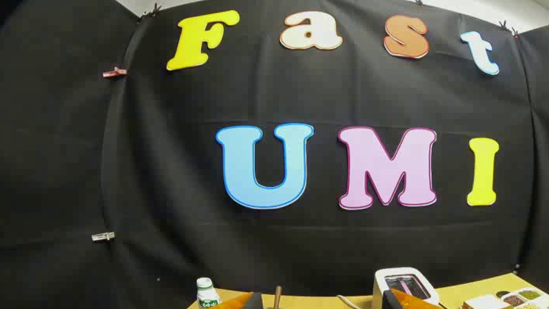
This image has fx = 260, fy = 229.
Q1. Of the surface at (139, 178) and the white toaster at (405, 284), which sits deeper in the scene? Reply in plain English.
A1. Of the two, the surface at (139, 178) and the white toaster at (405, 284), the farther is the surface at (139, 178).

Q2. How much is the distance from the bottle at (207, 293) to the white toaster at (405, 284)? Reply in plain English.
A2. distance from the bottle at (207, 293) to the white toaster at (405, 284) is roughly 481 millimetres

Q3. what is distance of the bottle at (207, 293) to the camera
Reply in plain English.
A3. The estimated depth of the bottle at (207, 293) from the camera is 490 millimetres.

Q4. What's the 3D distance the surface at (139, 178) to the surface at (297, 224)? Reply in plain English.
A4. The distance of the surface at (139, 178) from the surface at (297, 224) is about 665 millimetres.

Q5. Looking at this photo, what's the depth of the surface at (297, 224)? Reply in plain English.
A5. The surface at (297, 224) appears at a camera distance of 834 millimetres.

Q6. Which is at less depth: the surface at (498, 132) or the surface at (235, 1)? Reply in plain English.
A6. In the comparison between the surface at (498, 132) and the surface at (235, 1), the closer to the camera is the surface at (498, 132).

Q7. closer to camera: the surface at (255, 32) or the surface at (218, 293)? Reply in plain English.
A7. The surface at (255, 32) and the surface at (218, 293) differ in depth, and the closer of them is the surface at (218, 293).

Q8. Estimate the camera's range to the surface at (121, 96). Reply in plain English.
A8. From the lens, the surface at (121, 96) is about 990 millimetres away.

